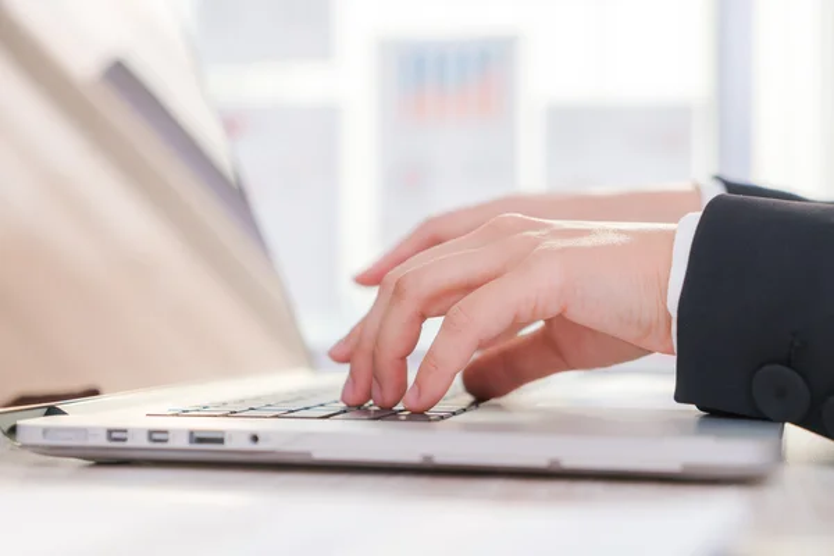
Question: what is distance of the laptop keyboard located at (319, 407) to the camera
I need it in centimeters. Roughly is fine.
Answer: Around 53cm.

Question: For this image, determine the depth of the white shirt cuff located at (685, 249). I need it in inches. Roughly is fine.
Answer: Roughly 21in.

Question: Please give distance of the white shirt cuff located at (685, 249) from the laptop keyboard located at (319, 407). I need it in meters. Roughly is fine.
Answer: I get 0.13m.

